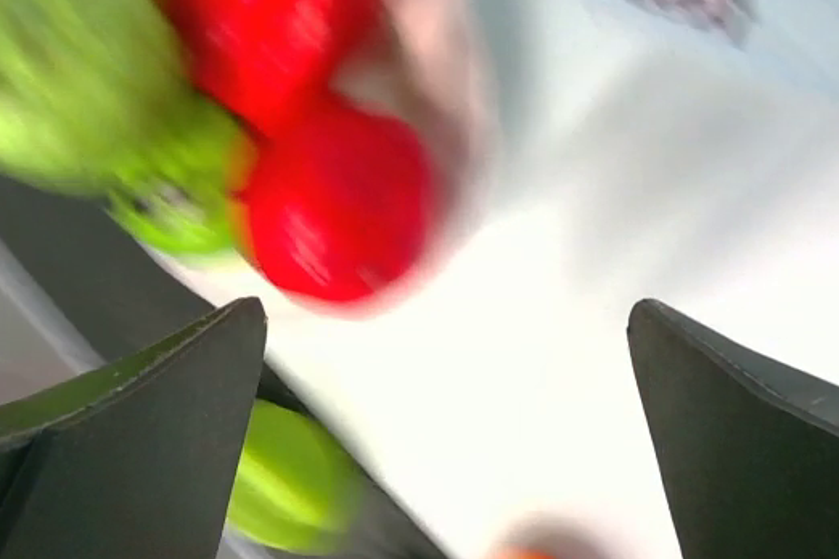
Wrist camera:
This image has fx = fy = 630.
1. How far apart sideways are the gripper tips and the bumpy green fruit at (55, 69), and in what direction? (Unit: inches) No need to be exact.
4 inches left
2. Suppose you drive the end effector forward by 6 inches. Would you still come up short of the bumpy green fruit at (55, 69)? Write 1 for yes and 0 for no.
0
